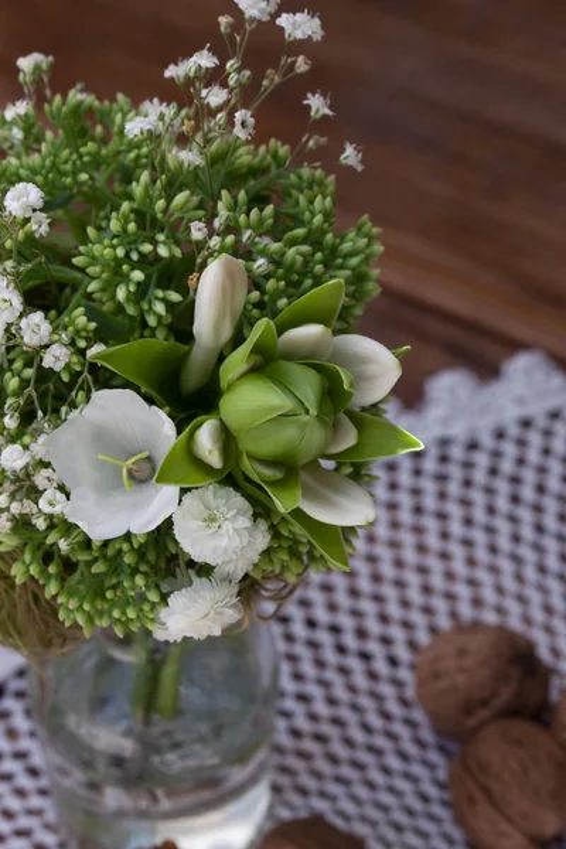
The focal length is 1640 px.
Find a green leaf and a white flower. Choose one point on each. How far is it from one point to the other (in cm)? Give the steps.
Green leaf: pixel (149, 367), depth ≈ 36.9 cm
White flower: pixel (115, 464), depth ≈ 38.0 cm
Gap across the image ≈ 2.4 cm
Depth gap = 38.0 − 36.9 = 1.1 cm
Distance = √(gap across the image² + depth gap²) = √(2.4² + 1.1²) = 2.6 cm
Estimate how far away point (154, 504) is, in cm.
36.3
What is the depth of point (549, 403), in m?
0.646
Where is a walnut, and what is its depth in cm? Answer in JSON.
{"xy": [480, 678], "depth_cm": 53.6}
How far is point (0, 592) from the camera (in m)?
0.416
